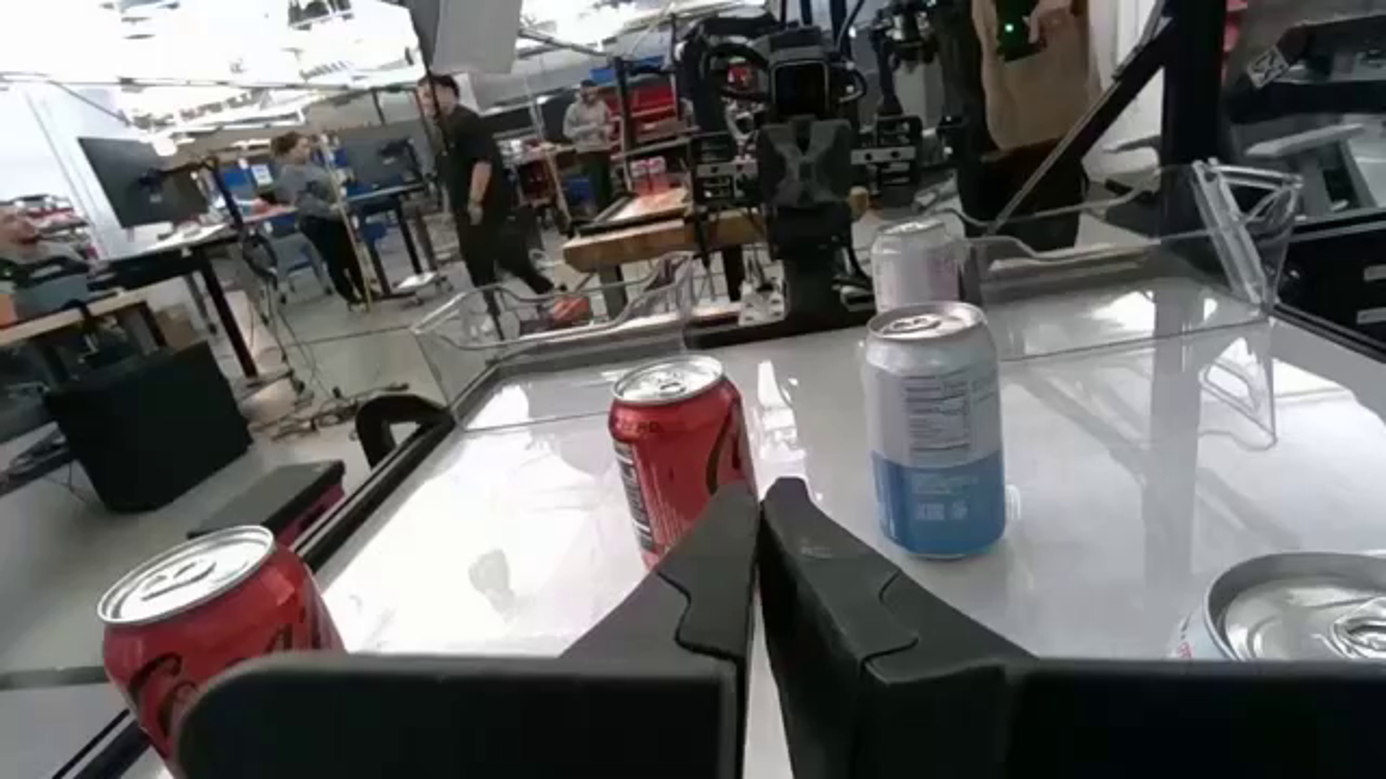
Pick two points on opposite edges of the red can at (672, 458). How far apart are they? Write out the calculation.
Physical size: about 6.1 cm
Edge pixels: (622, 471), (748, 441)
Size in pixels = sqrt((748 - 622)^2 + (471 - 441)^2) = 130 px
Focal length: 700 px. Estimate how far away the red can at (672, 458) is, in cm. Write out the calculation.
Depth = focal length * physical size / size in pixels = 700 * 6.1 / 130 = 32.8 cm
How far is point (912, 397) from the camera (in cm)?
32.6
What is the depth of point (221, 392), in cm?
327.7
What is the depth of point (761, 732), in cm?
28.9
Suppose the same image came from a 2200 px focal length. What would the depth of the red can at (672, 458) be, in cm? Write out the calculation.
Depth = focal length * physical size / size in pixels = 2200 * 6.1 / 130 = 103.2 cm
